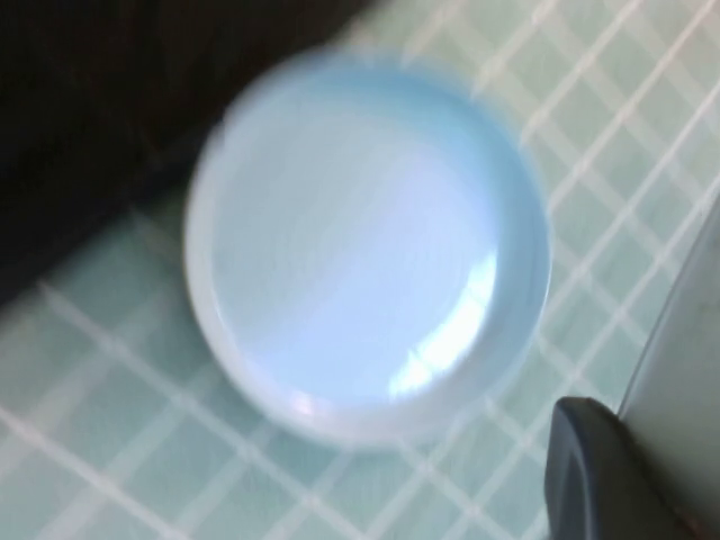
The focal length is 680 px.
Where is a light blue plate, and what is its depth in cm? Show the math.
Location: (366, 241)
Opposite edges: (310, 439), (418, 73)
Size in the image = √((418 - 310)² + (439 - 73)²) = 382 px
Physical size ≈ 19.1 cm
Depth = focal length × physical size / size in the image = 680 × 19.1 / 382 = 34.0 cm
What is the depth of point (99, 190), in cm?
30.8
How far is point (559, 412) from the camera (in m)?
0.11
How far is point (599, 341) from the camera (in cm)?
43.4
